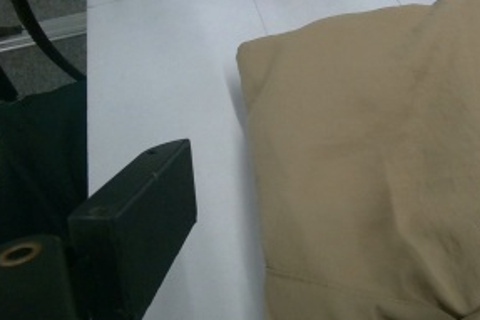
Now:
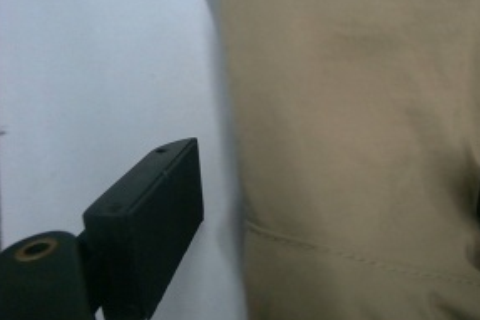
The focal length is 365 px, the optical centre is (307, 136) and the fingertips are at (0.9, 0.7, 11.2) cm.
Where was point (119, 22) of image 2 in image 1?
[176, 135]
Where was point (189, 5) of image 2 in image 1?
[226, 122]
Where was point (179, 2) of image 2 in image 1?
[219, 120]
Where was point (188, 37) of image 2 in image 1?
[224, 144]
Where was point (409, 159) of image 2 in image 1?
[373, 223]
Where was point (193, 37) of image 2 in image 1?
[227, 144]
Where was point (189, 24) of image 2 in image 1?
[225, 135]
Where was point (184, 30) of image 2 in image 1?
[222, 139]
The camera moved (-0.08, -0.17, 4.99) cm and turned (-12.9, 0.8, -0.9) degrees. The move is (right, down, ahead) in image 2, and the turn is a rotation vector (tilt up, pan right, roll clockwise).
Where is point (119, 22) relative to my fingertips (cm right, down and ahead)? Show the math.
Match in image 1: (176, 135)
Lens distortion: small
Corrected for the turn = (176, 135) rotated by (12.9, -0.8, 0.9) degrees = (167, 49)
Shift in x = 167 - 119 = 48 px
Pixels from centre = 167 - 307 = -140 px
Depth = (focal length * move right - pixels from centre * move ahead) / shift = (365 * (-0.08) - (-140) * 4.99) / 48 = (-29.2 - (-698.6)) / 48 = 669.4 / 48 = 13.9 cm
Right of the camera = (x - centre x) * depth / focal length = (119 - 307) * 13.9 / 365 = -7.2 cm
Down from the camera = (y - centre y) * depth / focal length = (22 - 136) * 13.9 / 365 = -4.3 cm
From the fingertips = (right, down, depth) - fingertips = (-7.2, -4.3, 13.9) - (0.9, 0.7, 11.2) = (-8.1, -5.0, 2.7) cm
Between the fingers? no
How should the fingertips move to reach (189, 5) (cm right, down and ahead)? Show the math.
Match in image 1: (226, 122)
Lens distortion: small
Corrected for the turn = (226, 122) rotated by (12.9, -0.8, 0.9) degrees = (219, 36)
Shift in y = 36 - 5 = 31 px
Pixels from centre = 36 - 136 = -100 px
Depth = (focal length * move down - pixels from centre * move ahead) / shift = (365 * (-0.17) - (-100) * 4.99) / 31 = (-62.05 - (-499)) / 31 = 436.95 / 31 = 14.1 cm
Right of the camera = (x - centre x) * depth / focal length = (189 - 307) * 14.1 / 365 = -4.6 cm
Down from the camera = (y - centre y) * depth / focal length = (5 - 136) * 14.1 / 365 = -5.1 cm
From the fingertips = (right, down, depth) - fingertips = (-4.6, -5.1, 14.1) - (0.9, 0.7, 11.2) = (-5.5, -5.8, 2.9) cm
Between the fingers? no
